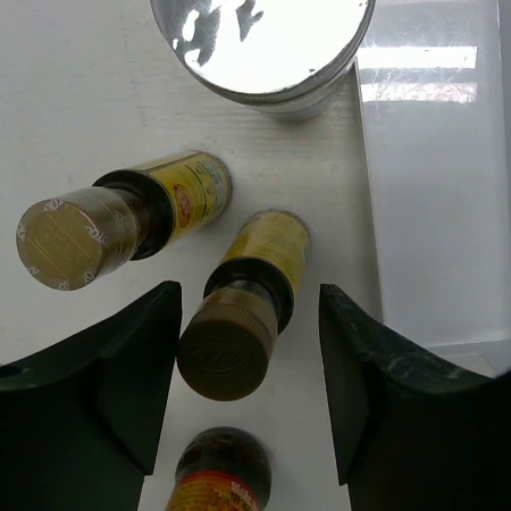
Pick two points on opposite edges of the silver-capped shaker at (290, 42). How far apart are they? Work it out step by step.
True size ≈ 5.1 cm
Edge pixels: (166, 42), (361, 42)
Size in pixels = 361 − 166 = 195 px
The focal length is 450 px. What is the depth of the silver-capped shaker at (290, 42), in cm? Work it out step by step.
Depth = focal length × true size ÷ size in pixels = 450 × 5.1 ÷ 195 = 11.8 cm
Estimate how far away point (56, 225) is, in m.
0.13
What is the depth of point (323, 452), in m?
0.31
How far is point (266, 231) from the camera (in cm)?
21.5
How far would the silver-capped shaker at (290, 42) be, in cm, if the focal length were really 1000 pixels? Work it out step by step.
Depth = focal length × true size ÷ size in pixels = 1000 × 5.1 ÷ 195 = 26.2 cm
